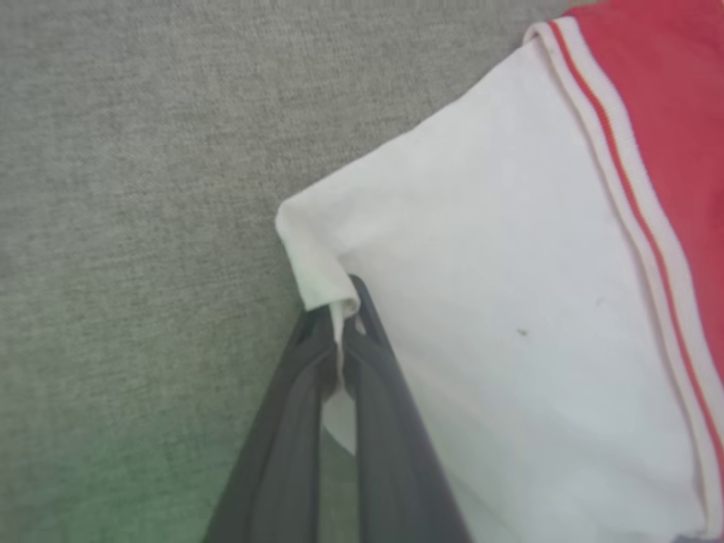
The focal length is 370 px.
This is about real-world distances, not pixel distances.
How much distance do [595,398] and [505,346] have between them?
3.1 centimetres

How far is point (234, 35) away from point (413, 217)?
7.3 centimetres

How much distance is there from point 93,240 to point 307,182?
2.20 inches

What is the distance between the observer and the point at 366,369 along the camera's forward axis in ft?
0.239

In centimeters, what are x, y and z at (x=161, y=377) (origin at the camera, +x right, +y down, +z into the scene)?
(-4.9, 2.6, 8.9)

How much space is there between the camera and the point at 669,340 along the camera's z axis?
0.111 meters

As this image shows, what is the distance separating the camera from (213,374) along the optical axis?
0.091m

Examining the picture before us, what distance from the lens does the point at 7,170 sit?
8.7 centimetres

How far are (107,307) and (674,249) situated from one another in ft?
0.535

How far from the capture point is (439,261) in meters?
0.104

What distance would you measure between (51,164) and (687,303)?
0.606ft

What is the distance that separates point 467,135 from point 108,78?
0.101 metres

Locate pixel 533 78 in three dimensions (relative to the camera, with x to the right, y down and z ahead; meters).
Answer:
(0.054, -0.061, 0.115)

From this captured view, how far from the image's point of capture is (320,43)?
4.16 inches

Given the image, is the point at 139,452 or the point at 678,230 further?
the point at 678,230

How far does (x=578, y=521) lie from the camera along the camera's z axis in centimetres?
10.2

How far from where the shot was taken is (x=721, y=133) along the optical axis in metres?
0.122

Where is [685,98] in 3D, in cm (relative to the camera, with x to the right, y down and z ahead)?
(11.1, -5.9, 12.2)

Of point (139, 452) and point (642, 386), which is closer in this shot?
point (139, 452)

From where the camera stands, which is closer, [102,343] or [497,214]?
[102,343]

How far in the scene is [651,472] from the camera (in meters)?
0.106
